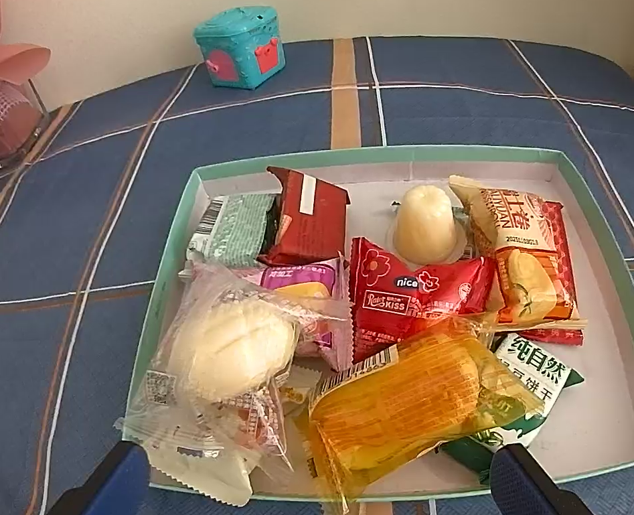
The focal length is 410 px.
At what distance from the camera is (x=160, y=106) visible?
0.45 meters

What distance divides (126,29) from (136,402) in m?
0.54

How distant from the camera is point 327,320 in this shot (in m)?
0.20

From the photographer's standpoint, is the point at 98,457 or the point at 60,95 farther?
the point at 60,95

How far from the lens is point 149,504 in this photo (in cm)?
17.8

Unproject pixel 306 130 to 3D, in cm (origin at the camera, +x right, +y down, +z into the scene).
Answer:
(-0.9, -11.5, 36.1)

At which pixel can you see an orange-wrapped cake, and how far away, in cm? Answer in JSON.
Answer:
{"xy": [410, 394], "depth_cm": 14.7}

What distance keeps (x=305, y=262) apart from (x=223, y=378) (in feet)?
0.33

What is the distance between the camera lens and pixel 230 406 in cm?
14.6

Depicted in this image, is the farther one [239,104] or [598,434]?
[239,104]

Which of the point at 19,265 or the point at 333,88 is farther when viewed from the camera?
the point at 333,88

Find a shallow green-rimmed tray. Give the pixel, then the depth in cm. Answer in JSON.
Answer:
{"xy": [624, 280], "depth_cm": 20.1}

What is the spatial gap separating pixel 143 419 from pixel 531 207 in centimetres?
22.2

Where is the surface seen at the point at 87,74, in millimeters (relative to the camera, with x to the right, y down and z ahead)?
(-344, -295, 517)

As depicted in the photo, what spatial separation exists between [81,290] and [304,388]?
205 mm

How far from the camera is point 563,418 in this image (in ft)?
0.59

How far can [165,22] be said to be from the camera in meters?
0.47

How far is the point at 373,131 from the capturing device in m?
0.35

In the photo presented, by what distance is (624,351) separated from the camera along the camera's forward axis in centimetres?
19.2
